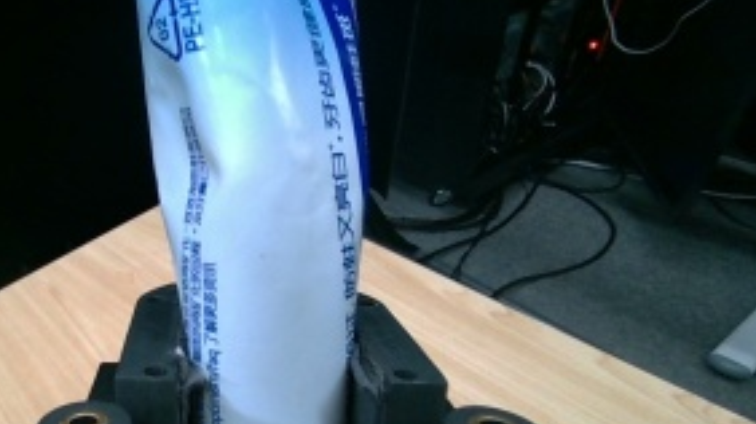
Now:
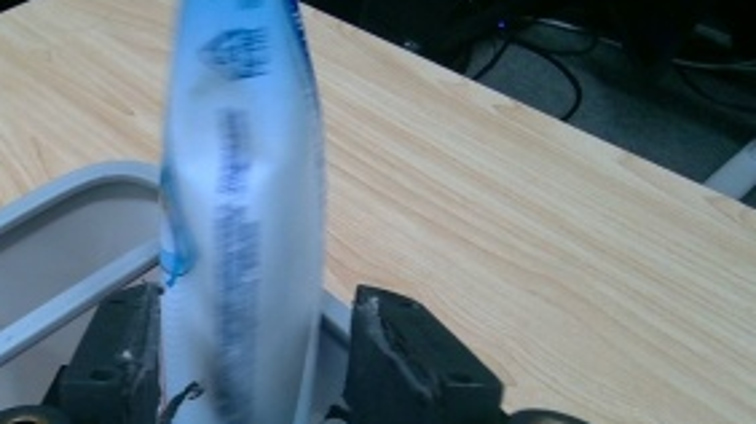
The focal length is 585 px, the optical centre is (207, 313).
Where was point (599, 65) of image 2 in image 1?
[629, 200]
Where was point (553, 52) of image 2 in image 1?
[583, 190]
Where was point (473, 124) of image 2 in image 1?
[472, 331]
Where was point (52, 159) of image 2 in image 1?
hidden
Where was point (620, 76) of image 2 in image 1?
[652, 209]
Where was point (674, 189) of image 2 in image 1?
[644, 386]
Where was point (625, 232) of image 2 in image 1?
out of view
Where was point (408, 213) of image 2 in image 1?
hidden
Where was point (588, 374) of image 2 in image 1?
out of view
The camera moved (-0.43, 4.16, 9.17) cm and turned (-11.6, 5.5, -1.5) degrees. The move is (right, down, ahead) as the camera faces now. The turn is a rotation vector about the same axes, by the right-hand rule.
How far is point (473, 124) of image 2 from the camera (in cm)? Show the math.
Match in image 1: (472, 331)
Lens distortion: small
Without the rotation = (472, 331) rotated by (11.6, -5.5, 1.5) degrees = (411, 219)
Shift in y = 219 − 124 = 95 px
Pixels from centre = 219 − 313 = -94 px
Depth = (focal length × move down − pixels from centre × move ahead) / shift = (585 × 4.16 − (-94) × 9.17) / 95 = (2433.6 − (-861.98)) / 95 = 3295.58 / 95 = 34.7 cm
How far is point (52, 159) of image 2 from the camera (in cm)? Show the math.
Match in image 1: hidden, so can't triangulate
Depth by eye ≈ 33.6 cm
